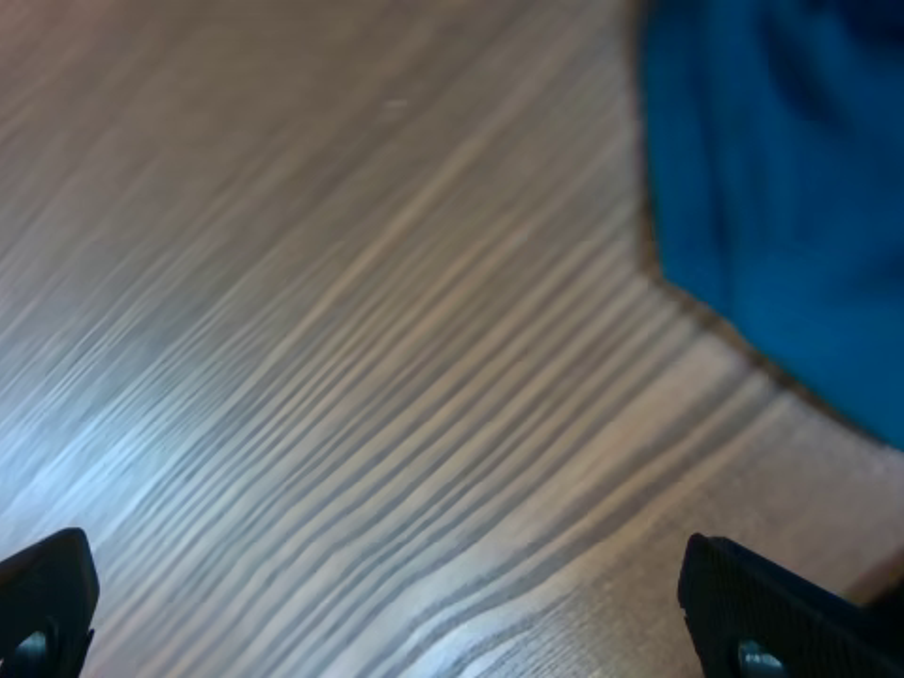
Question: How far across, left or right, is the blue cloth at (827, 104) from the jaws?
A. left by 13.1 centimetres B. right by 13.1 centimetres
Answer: B.

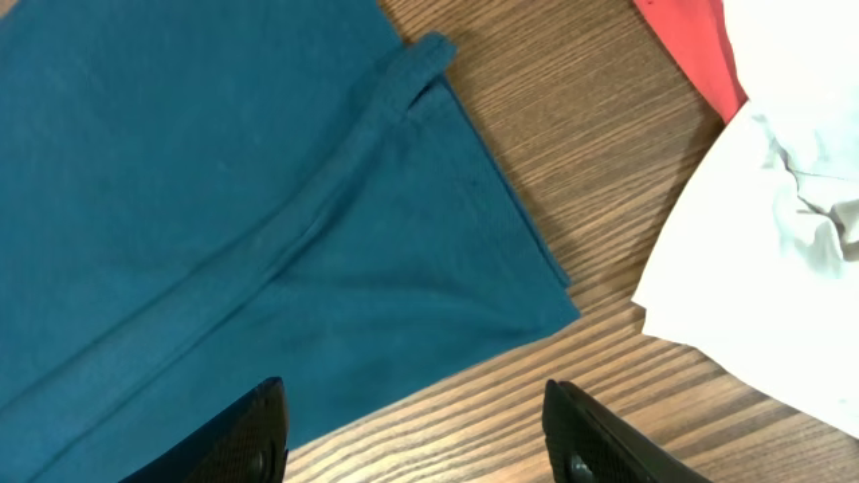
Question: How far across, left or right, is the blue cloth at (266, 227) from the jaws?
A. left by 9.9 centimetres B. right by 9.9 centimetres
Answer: A.

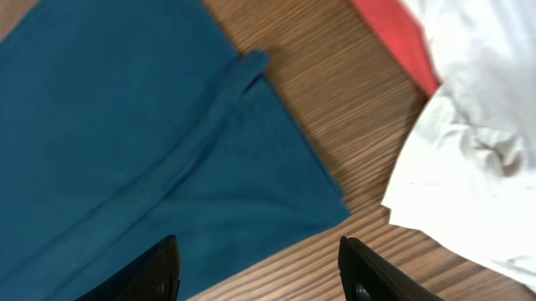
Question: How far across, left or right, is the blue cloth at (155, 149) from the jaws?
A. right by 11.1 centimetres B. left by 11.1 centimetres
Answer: B.

